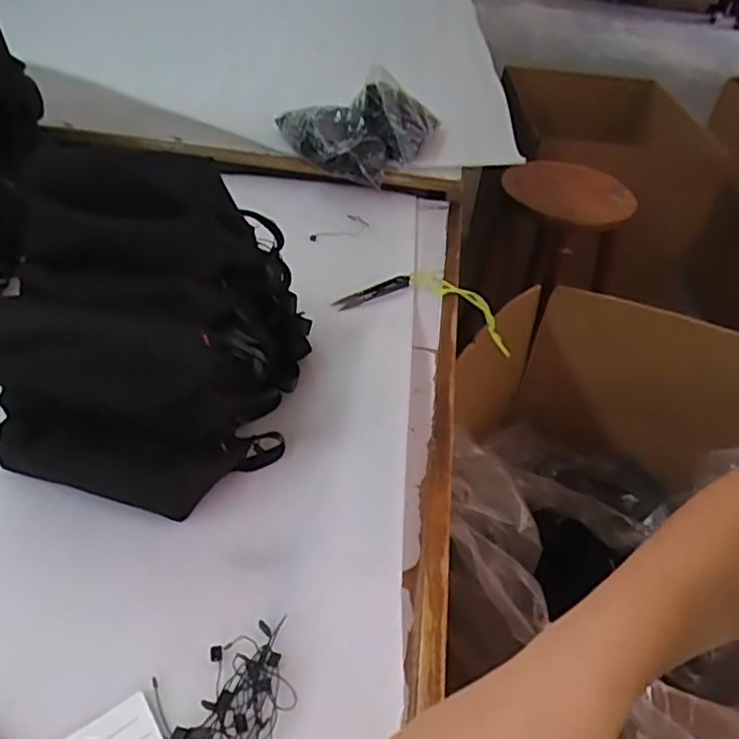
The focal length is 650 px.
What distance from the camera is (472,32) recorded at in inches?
49.92

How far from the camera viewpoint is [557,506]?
1.066 m

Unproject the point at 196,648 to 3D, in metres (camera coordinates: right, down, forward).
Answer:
(-0.110, 0.179, 0.418)

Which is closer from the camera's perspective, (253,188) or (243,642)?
(243,642)

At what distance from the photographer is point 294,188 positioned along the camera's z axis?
0.856 meters

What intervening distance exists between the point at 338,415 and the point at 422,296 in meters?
0.235

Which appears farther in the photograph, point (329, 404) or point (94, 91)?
point (94, 91)

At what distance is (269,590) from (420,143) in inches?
25.40

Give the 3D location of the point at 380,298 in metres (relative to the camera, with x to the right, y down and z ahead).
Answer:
(0.012, -0.078, 0.723)

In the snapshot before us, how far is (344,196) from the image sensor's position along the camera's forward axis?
2.811 feet

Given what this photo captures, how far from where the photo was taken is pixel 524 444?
1.196m

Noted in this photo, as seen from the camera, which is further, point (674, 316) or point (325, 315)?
point (674, 316)

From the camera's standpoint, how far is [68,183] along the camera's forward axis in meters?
0.502

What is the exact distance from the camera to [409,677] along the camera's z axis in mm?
420

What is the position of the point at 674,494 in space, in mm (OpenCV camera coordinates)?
(558, 229, 1193)

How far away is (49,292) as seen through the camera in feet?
1.620

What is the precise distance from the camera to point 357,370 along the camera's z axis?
2.048ft

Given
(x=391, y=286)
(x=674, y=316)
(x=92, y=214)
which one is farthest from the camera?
(x=674, y=316)

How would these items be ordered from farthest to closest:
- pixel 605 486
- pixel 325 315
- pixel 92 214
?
pixel 605 486
pixel 325 315
pixel 92 214

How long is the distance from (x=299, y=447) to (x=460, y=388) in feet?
2.303

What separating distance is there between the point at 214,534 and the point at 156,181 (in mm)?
271

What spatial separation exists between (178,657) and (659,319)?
91.4cm

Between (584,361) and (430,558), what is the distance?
0.740m
